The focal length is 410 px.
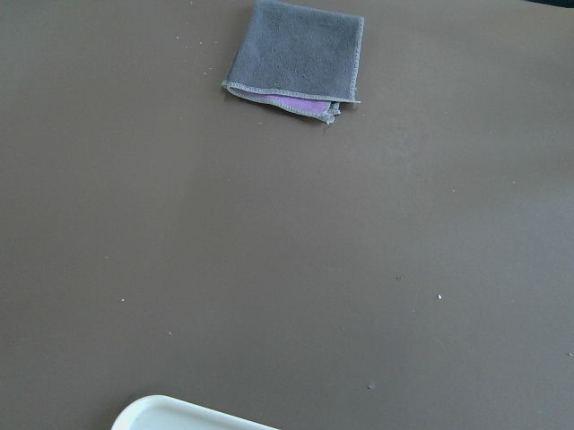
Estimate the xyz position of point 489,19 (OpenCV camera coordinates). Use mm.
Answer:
(222, -215, 457)

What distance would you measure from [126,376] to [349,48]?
14.79 inches

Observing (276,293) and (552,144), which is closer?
(276,293)

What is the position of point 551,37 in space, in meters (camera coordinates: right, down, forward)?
(0.286, -0.193, 0.449)

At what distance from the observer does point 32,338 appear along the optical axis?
0.35 m

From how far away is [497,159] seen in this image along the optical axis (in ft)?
1.32

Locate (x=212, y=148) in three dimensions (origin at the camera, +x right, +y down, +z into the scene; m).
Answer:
(-0.075, -0.065, 0.410)

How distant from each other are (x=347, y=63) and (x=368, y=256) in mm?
202

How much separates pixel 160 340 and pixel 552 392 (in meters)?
0.33

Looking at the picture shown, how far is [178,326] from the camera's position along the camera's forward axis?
35.6cm

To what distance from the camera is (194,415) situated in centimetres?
32.7

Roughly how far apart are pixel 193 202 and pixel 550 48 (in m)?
0.41

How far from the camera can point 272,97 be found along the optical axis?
418 millimetres

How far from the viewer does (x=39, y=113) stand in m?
0.42

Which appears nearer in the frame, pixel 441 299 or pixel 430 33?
pixel 441 299

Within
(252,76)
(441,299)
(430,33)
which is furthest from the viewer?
(430,33)

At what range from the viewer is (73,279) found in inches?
14.57

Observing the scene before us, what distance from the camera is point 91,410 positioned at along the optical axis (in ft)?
1.10

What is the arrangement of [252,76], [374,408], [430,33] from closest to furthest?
[374,408]
[252,76]
[430,33]

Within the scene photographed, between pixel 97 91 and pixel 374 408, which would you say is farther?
pixel 97 91

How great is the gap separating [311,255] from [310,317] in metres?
0.05

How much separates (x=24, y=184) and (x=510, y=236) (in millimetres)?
461

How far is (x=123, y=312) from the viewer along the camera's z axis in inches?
14.19
